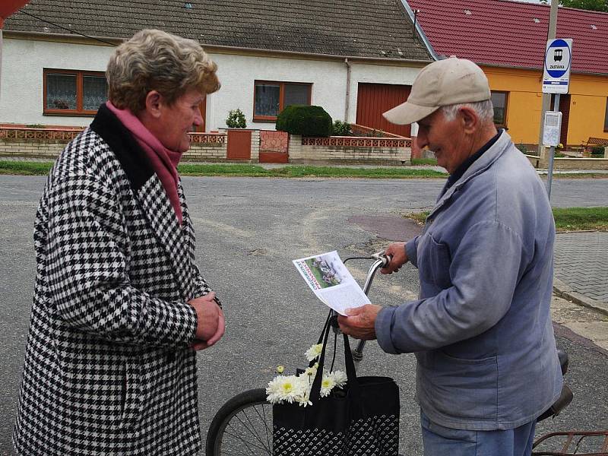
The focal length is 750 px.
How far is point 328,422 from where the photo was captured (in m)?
2.71

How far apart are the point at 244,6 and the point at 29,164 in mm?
12164

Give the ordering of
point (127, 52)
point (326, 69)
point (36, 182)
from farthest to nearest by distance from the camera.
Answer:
point (326, 69) → point (36, 182) → point (127, 52)

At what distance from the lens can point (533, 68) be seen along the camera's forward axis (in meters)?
30.9

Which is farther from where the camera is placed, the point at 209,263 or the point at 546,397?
the point at 209,263

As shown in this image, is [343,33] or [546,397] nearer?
[546,397]

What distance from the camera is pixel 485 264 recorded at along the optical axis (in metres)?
2.24

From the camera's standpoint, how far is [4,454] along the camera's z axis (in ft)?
13.0

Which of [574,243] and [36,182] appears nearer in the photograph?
[574,243]

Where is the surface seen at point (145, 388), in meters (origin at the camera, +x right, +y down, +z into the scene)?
(-0.50, 0.50, 2.34)

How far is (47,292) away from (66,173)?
375mm

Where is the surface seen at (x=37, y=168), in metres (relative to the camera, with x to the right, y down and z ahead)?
(-6.31, -1.41, 17.67)

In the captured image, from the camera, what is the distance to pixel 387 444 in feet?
9.15

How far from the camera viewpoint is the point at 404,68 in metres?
28.0

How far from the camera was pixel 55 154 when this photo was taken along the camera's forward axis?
21.1 meters

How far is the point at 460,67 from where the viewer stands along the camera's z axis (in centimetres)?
239

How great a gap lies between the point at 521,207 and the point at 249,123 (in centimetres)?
2466

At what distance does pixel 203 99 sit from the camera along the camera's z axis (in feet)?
8.41

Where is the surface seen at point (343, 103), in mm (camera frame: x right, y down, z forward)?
(1470, -4577, 27500)

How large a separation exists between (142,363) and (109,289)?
1.05 feet

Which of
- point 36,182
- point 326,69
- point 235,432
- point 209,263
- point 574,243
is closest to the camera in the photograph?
point 235,432

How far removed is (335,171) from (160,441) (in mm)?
18262

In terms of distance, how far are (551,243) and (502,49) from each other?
31.2 m
